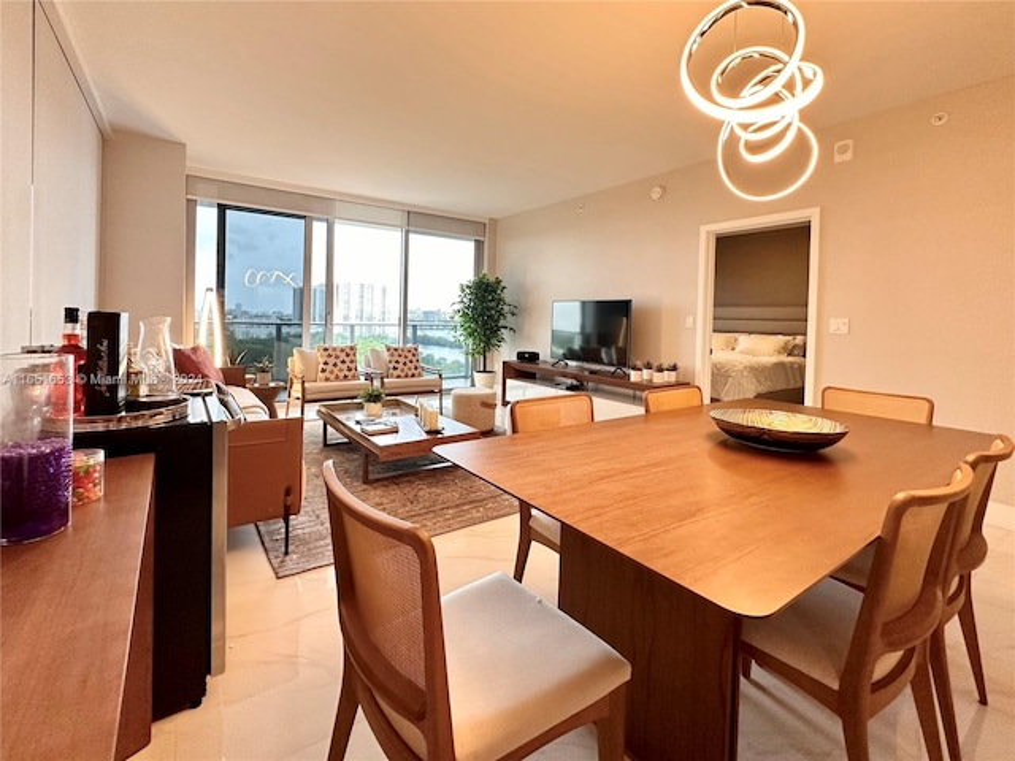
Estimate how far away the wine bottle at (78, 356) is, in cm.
129.8
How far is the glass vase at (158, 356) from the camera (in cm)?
153.6
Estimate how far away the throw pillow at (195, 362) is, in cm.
346.5
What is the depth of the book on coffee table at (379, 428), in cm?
353.0
